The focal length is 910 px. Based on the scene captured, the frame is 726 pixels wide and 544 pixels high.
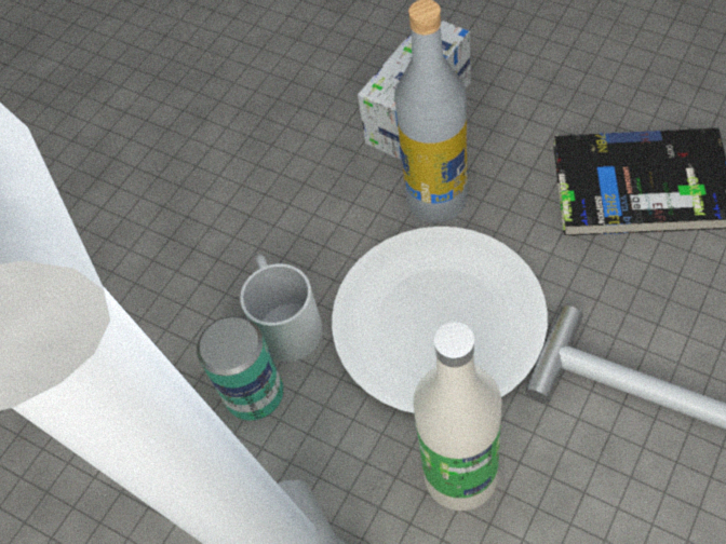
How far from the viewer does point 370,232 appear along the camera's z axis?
110.4cm

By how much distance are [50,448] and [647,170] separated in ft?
2.478

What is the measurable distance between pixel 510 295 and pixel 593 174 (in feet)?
0.636

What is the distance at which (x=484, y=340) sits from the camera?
1.006m

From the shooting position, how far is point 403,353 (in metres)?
1.009

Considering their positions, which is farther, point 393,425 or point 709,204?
point 709,204

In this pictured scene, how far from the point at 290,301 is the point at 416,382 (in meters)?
0.180

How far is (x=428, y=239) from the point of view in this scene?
1073 millimetres

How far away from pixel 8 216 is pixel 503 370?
2.417 ft

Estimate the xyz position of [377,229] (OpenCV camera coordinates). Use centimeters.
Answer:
(1.8, -5.2, 110.6)

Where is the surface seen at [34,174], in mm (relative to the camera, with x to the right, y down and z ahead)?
(-116, -35, 329)

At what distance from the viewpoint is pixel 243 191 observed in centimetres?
115.8

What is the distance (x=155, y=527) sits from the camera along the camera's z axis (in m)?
0.941

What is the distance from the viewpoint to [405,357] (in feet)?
3.299

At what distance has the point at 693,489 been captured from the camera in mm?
897

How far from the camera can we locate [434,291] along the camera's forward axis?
104.6 centimetres

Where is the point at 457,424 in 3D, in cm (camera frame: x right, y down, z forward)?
(7.8, 12.6, 74.4)

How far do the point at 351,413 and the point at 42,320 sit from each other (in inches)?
27.12

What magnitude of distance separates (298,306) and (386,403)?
167mm
